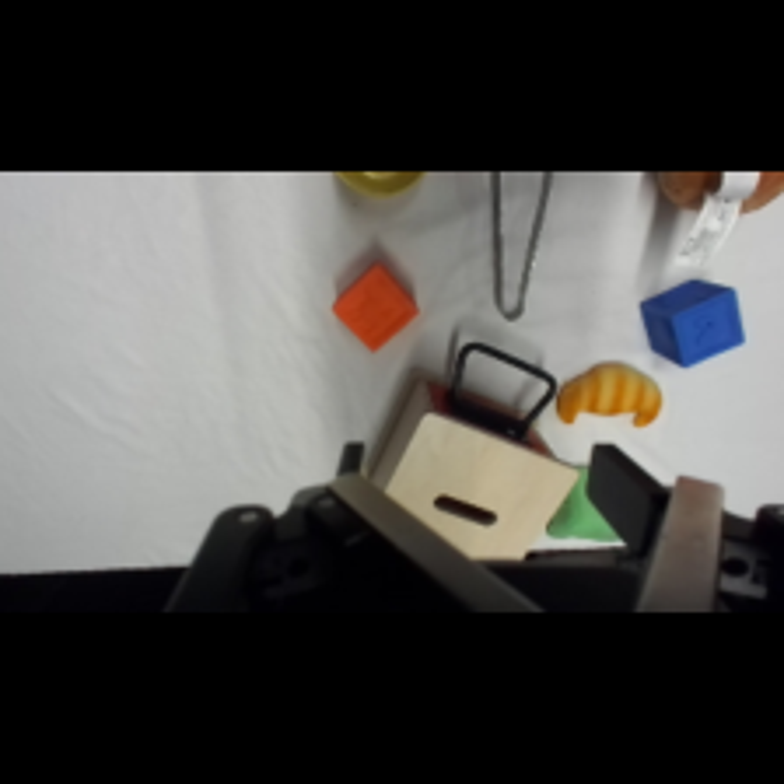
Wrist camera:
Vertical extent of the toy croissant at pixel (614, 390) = 2.6 cm
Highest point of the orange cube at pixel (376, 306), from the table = 5.1 cm
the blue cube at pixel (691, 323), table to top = 5.2 cm
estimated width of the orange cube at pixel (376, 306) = 5.9 cm
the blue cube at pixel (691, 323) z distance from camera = 38.7 cm
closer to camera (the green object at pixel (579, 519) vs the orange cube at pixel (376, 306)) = the orange cube
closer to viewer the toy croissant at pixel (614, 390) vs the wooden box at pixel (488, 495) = the wooden box
